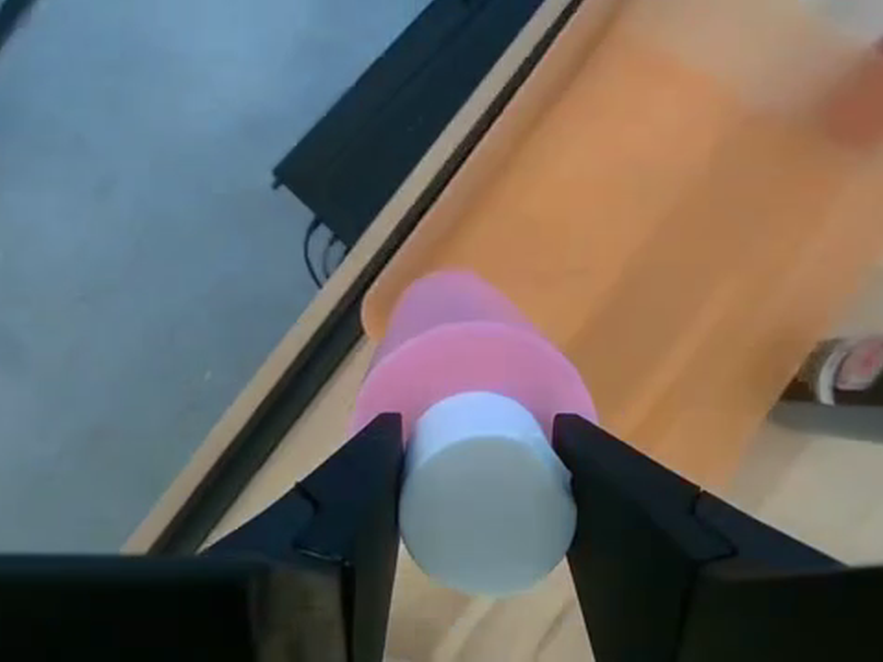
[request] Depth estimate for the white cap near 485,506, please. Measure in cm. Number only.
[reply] 8.6
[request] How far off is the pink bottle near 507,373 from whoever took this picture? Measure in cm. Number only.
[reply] 11.2
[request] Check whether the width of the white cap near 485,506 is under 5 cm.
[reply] yep
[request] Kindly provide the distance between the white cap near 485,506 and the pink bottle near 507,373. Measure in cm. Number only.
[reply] 3.1
